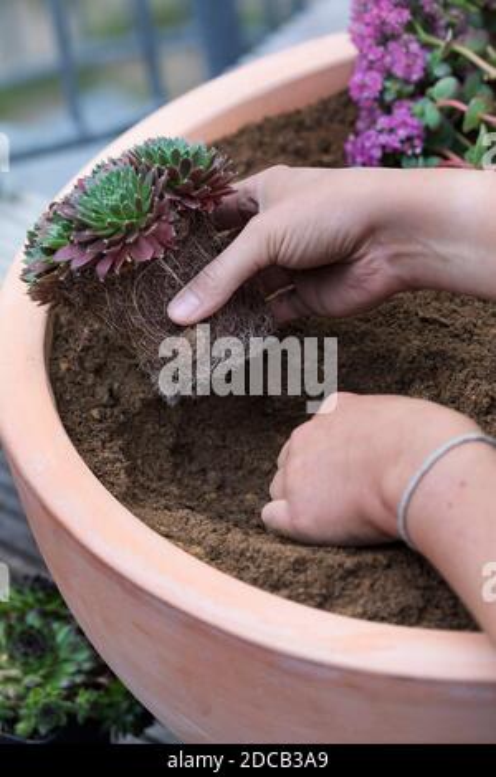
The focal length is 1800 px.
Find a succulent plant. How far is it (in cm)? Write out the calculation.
Location: (124, 212)
Edges: (23, 271), (222, 156)
Span in the image = √((222 - 23)² + (271 - 156)²) = 230 px
Physical span ≈ 11.5 cm
Distance from the camera = focal length · physical span / span in the image = 1800 · 11.5 / 230 = 90.0 cm
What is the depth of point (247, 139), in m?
1.15
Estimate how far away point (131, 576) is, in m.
0.83
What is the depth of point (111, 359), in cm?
99.1
